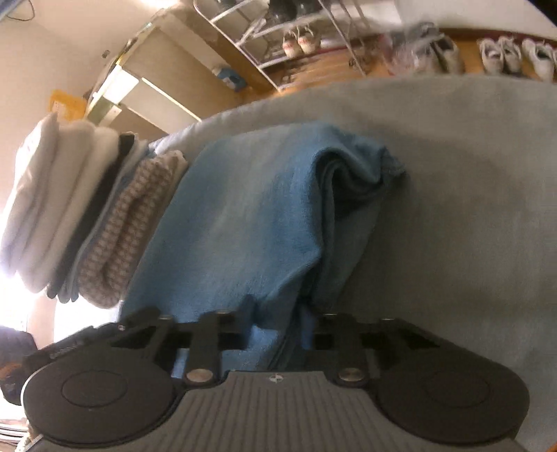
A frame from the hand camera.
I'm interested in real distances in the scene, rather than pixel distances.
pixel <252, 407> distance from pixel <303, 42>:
112.4 cm.
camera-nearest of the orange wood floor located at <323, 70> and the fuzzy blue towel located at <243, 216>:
The fuzzy blue towel.
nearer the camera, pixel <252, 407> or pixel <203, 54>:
Pixel <252, 407>.
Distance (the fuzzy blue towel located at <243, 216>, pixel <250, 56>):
118.3 cm.
